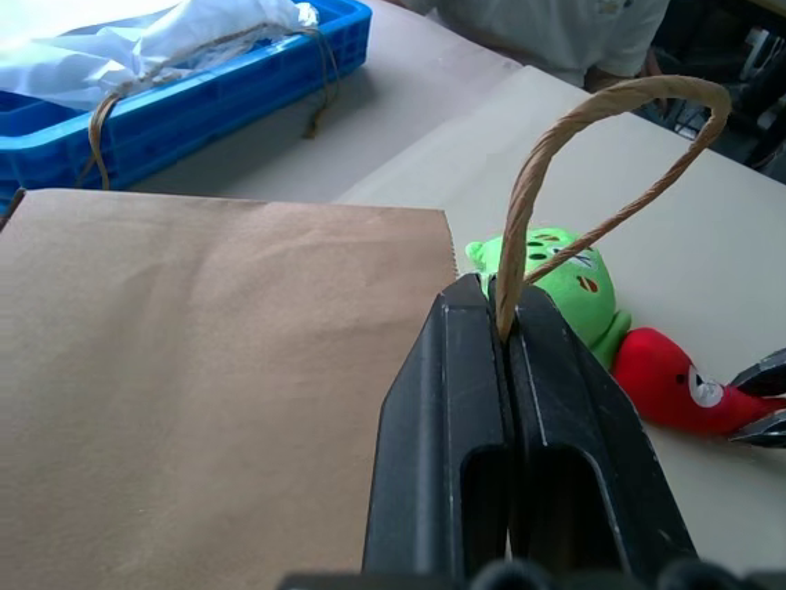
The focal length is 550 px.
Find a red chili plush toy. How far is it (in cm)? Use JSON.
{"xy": [655, 373], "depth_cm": 29.5}
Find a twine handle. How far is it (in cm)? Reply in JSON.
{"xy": [630, 94], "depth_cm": 7.7}
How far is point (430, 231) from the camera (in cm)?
16.8
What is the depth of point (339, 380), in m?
0.131
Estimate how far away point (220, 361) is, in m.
0.132
